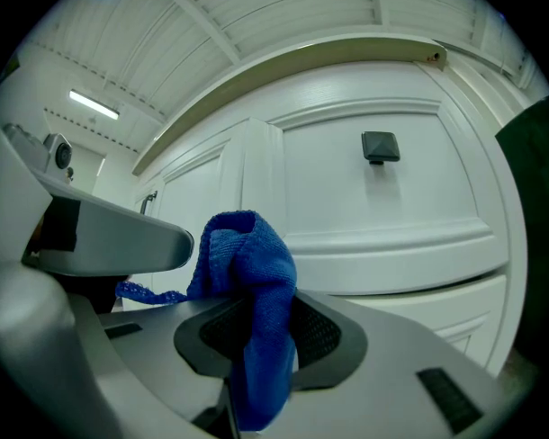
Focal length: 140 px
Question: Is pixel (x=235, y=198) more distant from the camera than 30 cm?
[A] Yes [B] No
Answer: B

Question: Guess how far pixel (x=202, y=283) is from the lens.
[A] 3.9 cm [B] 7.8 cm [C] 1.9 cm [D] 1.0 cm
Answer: B

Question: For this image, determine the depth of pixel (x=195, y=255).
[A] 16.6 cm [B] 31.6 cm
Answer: A

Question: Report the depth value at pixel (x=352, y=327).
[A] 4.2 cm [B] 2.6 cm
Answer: A

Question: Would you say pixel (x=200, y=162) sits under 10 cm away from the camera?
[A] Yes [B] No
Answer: B

